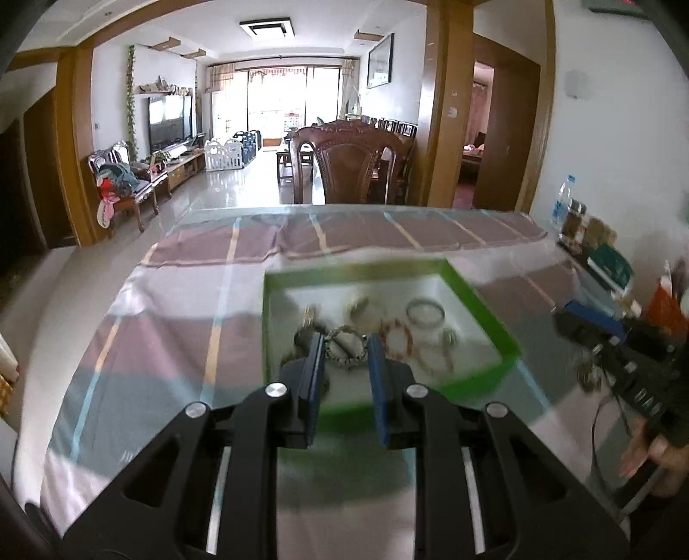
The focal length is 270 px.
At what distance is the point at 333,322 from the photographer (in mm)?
355

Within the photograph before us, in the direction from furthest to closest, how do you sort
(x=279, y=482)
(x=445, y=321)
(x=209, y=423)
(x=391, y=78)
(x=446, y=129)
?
(x=391, y=78) > (x=446, y=129) > (x=445, y=321) > (x=279, y=482) > (x=209, y=423)

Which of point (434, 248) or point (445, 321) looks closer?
point (445, 321)

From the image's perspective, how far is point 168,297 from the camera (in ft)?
1.25

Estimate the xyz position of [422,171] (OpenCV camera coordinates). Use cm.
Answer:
(71.2, -93.5, 224.3)

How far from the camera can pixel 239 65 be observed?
4.06m

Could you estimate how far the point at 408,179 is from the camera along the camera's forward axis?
8.349ft

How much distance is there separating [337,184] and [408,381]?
998mm

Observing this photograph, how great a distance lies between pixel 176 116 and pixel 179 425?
206.05 inches

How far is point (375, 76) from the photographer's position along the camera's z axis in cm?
351.7

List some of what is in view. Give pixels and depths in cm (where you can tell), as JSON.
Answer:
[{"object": "silver bangle", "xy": [424, 312]}, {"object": "carved wooden chair", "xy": [353, 168], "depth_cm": 98.7}, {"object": "checked tablecloth", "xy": [181, 327], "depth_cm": 33.4}, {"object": "green box", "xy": [480, 306], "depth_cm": 32.1}, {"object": "red bead bracelet", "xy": [396, 340]}, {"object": "silver beaded bracelet", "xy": [344, 329]}]

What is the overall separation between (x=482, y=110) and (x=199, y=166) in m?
5.41

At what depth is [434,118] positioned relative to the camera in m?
1.90

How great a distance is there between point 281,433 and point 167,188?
3.92 metres

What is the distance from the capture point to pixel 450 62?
1546mm

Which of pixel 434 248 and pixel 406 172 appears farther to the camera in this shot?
pixel 406 172

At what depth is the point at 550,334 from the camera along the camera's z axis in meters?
0.36

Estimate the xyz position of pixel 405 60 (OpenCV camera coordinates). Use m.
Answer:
(0.742, -2.619, 2.426)
